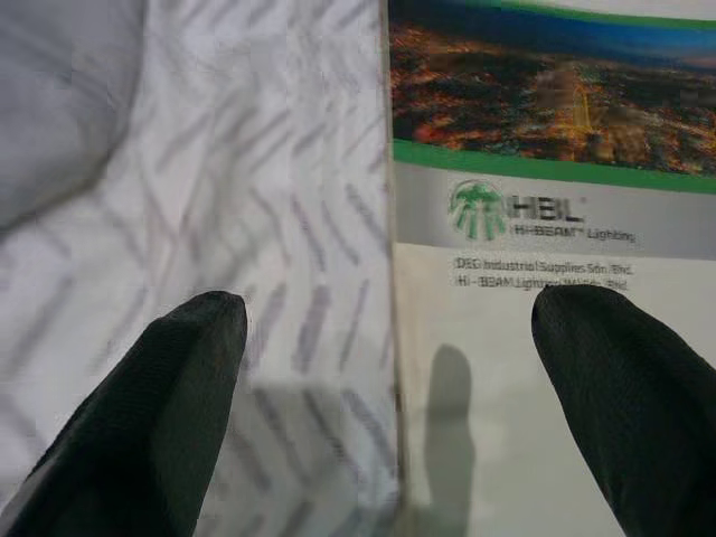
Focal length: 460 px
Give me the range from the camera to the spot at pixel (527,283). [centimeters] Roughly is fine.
It's 18 cm away.
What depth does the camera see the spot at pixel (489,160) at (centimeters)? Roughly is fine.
19 cm.
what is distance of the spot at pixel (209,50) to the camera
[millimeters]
I'd say 170 mm.
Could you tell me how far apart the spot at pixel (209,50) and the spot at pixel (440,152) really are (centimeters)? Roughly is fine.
It's about 10 cm.
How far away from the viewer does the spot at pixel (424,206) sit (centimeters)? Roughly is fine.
Looks like 17 cm.
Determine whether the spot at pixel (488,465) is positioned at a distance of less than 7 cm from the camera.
Nope.
